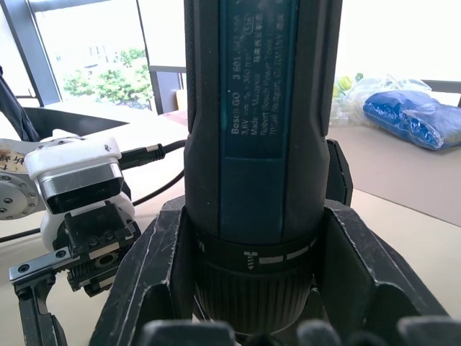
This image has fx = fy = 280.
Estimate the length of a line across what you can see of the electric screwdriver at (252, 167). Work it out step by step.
Physical size ≈ 3.5 cm
Edges: (184, 167), (328, 167)
Apparent size = 328 - 184 = 144 px
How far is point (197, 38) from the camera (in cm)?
6.2
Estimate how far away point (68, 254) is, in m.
0.16
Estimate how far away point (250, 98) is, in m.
0.06
